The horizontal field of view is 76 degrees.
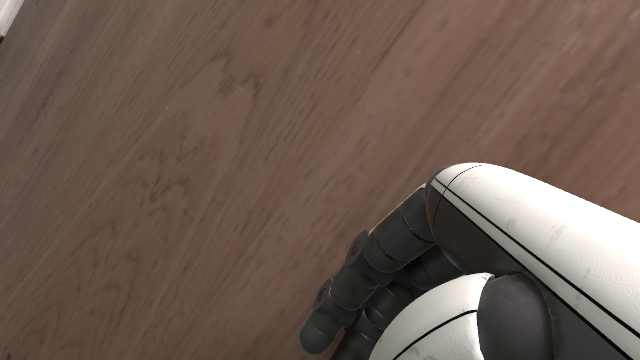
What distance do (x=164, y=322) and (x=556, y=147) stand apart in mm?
321

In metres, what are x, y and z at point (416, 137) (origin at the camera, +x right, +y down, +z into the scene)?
(0.064, -0.028, 0.272)

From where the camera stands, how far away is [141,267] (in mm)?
373

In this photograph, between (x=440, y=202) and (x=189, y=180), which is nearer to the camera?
(x=440, y=202)

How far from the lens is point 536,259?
3.76 inches

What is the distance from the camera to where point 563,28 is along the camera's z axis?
0.241 metres

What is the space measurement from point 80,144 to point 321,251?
32.3 cm

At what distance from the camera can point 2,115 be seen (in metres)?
0.550

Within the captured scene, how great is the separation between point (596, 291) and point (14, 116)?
64.8cm

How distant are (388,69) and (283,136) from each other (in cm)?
9.5

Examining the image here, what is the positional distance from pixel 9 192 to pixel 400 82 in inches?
19.61

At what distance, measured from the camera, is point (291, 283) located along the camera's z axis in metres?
0.297

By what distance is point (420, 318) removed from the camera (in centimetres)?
10.5

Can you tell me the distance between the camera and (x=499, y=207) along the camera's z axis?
117 millimetres

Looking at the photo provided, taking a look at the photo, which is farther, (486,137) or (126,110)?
(126,110)

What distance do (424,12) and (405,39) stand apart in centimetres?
2.2

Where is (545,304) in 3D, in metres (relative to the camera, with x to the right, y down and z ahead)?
(0.049, 0.027, 0.090)

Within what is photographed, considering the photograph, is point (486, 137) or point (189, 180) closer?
point (486, 137)

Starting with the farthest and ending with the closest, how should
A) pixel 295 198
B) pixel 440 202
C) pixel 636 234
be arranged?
pixel 295 198 → pixel 440 202 → pixel 636 234

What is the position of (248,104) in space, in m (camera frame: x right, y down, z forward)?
(-0.060, -0.064, 0.347)

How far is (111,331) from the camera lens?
377 mm

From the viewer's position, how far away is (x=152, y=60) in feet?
1.374

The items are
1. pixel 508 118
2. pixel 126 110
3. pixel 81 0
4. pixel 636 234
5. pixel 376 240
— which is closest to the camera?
pixel 636 234
